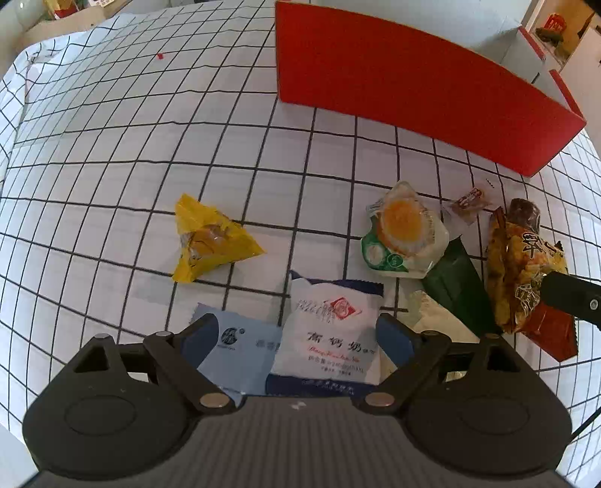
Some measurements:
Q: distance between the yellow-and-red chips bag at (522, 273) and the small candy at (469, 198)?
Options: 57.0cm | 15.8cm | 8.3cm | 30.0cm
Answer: 8.3cm
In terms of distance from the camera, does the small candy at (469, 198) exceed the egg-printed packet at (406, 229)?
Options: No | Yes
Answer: Yes
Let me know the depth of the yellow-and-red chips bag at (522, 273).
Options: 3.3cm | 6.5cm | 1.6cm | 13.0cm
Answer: 13.0cm
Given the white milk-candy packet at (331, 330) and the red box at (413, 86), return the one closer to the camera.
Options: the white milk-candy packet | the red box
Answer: the white milk-candy packet
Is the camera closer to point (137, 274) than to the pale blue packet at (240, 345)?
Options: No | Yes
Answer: No
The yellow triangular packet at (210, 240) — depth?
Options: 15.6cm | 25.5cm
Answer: 15.6cm
